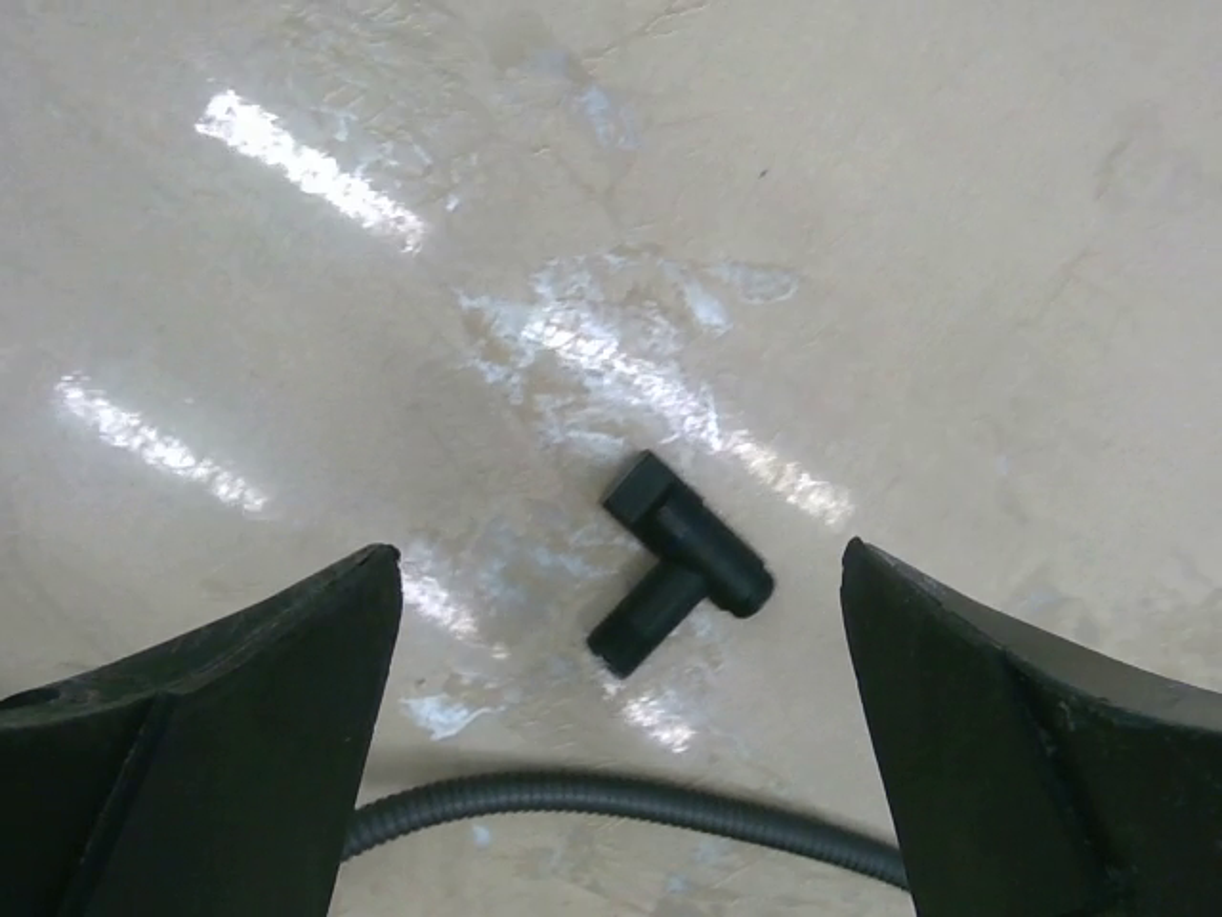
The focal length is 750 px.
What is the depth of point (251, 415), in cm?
24.3
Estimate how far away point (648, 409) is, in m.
0.26
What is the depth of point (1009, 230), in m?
0.28
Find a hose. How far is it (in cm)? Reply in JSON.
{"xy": [531, 791], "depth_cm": 25.7}
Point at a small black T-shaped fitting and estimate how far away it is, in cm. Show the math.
Pixel: (707, 562)
Edges: (588, 642), (713, 516)
Apparent size = sqrt((713 - 588)^2 + (642 - 516)^2) = 177 px
Real size ≈ 6.1 cm
Distance from the camera = focal length * real size / apparent size = 750 * 6.1 / 177 = 25.8 cm
